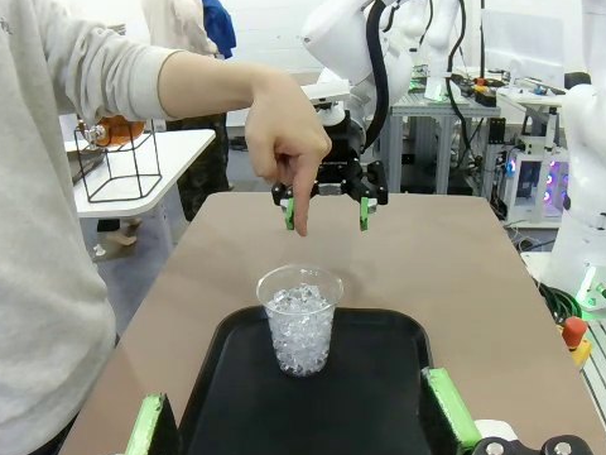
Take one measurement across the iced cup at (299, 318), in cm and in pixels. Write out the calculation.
True size ≈ 12.6 cm
Endpoints: (299, 266), (299, 376)
Size in the image = 376 - 266 = 110 px
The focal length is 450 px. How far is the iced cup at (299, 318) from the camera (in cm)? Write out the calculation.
Distance from the camera = focal length * true size / size in the image = 450 * 12.6 / 110 = 51.5 cm
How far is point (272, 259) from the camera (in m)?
0.734
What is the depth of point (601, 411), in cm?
56.8
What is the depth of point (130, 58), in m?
0.470
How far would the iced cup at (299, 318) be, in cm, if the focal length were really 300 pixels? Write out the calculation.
Distance from the camera = focal length * true size / size in the image = 300 * 12.6 / 110 = 34.4 cm
